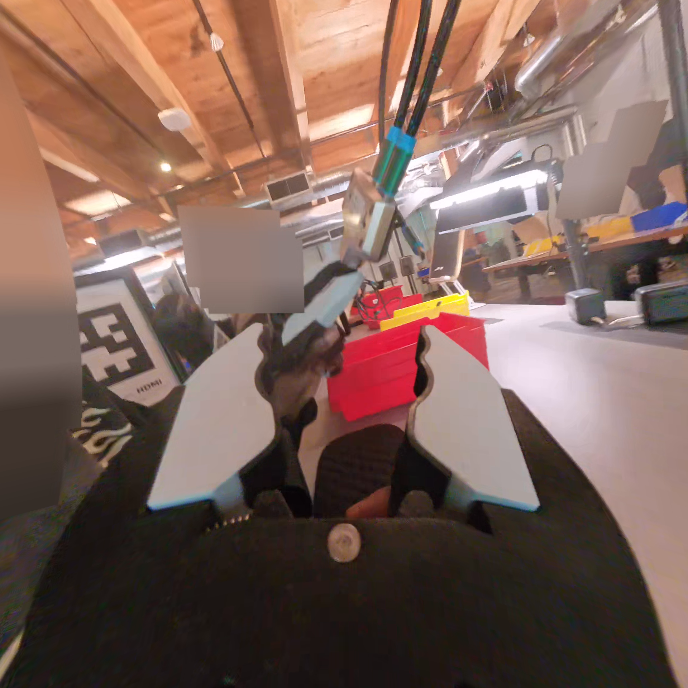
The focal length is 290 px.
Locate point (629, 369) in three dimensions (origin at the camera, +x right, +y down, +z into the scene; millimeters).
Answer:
(388, 35, 393)

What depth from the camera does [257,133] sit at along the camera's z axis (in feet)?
13.390

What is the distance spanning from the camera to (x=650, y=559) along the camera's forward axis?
0.183 meters

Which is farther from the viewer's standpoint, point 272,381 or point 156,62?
point 156,62

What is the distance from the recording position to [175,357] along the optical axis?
0.627 meters

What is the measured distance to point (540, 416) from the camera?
1.169 feet

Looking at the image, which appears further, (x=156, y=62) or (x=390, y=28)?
(x=156, y=62)

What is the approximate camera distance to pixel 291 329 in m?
0.259

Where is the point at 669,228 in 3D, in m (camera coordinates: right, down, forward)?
(1.704, -0.605, 1.511)

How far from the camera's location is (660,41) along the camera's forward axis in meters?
3.434

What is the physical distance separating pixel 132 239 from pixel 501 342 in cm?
539.7

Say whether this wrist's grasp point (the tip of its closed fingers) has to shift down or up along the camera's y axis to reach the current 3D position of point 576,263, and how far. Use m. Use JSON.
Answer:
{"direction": "up", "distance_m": 0.206}

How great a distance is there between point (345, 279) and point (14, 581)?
1.007 ft

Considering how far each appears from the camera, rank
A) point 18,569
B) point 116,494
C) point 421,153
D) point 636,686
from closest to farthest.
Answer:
point 636,686 → point 116,494 → point 18,569 → point 421,153

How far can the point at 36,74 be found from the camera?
7.924 ft

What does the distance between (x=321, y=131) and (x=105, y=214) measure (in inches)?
136.63

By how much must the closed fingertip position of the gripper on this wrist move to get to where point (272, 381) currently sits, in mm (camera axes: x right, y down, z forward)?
(-69, 44, 133)

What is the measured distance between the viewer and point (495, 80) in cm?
430.9

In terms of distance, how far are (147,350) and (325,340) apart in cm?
51.4

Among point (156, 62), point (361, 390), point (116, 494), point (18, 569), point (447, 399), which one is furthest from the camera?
point (156, 62)

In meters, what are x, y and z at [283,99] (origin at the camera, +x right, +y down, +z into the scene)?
(-0.756, -3.057, 3.614)

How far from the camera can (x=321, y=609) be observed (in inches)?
1.68

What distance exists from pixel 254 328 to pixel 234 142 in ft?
17.014

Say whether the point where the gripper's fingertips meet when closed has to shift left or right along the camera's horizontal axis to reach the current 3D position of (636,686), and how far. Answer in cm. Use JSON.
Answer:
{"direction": "right", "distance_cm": 4.0}

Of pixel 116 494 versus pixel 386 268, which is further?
pixel 386 268

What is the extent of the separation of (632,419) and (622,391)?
6.6 cm

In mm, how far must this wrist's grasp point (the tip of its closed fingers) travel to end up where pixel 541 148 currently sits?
6610
